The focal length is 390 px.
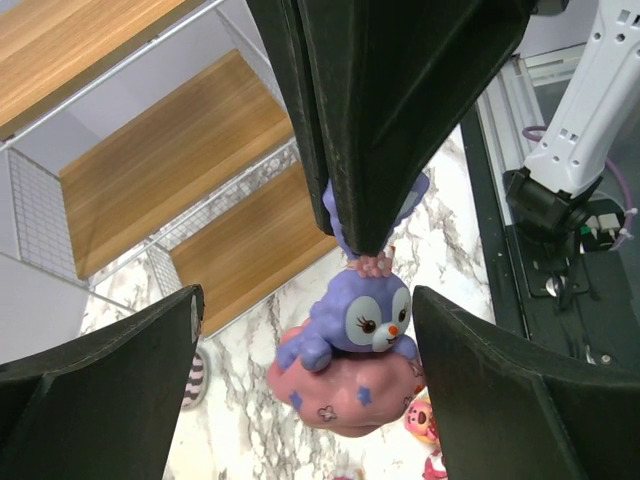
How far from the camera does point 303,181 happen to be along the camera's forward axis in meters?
0.69

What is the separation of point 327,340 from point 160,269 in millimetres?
661

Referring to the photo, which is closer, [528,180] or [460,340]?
[460,340]

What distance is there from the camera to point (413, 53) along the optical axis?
98 millimetres

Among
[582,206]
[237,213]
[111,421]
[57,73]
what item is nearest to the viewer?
[111,421]

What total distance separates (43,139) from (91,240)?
39.8cm

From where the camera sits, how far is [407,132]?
0.11m

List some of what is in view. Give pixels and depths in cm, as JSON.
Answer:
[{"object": "bunny", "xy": [360, 330], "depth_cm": 12.4}]

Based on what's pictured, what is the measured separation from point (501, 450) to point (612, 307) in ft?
1.71

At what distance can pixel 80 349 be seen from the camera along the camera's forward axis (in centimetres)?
8.6

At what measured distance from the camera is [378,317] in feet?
0.41

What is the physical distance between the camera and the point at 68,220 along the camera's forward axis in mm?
472

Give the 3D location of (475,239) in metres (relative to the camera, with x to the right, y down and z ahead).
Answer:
(0.224, -0.008, 0.572)

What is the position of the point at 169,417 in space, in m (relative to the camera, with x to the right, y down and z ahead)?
(-0.046, 0.052, 0.118)

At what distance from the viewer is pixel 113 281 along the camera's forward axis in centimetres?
74.3

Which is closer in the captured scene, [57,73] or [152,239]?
[57,73]

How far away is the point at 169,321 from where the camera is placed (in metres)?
0.12

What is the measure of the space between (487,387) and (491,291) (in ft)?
1.63
